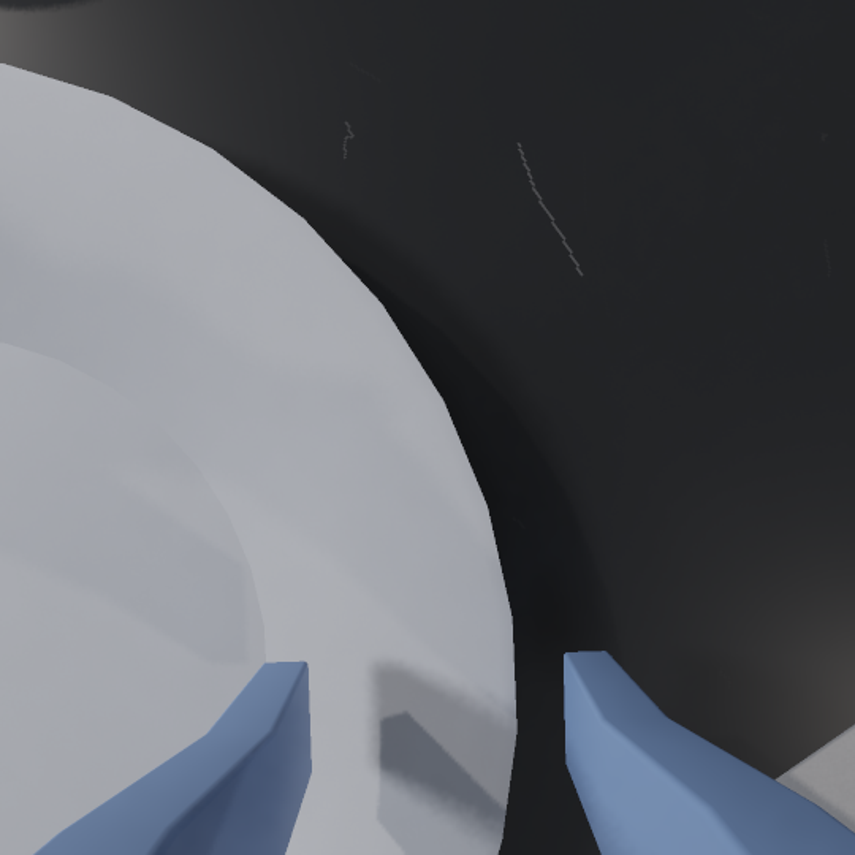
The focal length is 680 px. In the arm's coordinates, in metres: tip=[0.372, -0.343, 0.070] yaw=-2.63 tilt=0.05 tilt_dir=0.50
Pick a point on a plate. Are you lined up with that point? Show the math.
Plate: at (149, 486)
Spot straight below the gripper: (439, 691)
Error right in the picture ≈ -0.066 m
Error up in the picture ≈ 0.043 m
Picture right, in the arm's axes = (cos(yaw), sin(yaw)) = (cos(-2.63), sin(-2.63)) = (-0.872, -0.490)
Picture up, in the arm's axes = (-sin(yaw), cos(yaw)) = (0.490, -0.872)
Move = error right × picture right + error up × picture up = -0.066 × (-0.872, -0.490) + 0.043 × (0.490, -0.872) = (0.079, -0.005) m
New position = tip + move = (0.372, -0.343) + (0.079, -0.005) = (0.451, -0.348) m
Distance to move = √(0.079² + (-0.005)²) = 0.079 m
Lined up (within 0.02 m)? 0.079 ≥ 0.02, so no
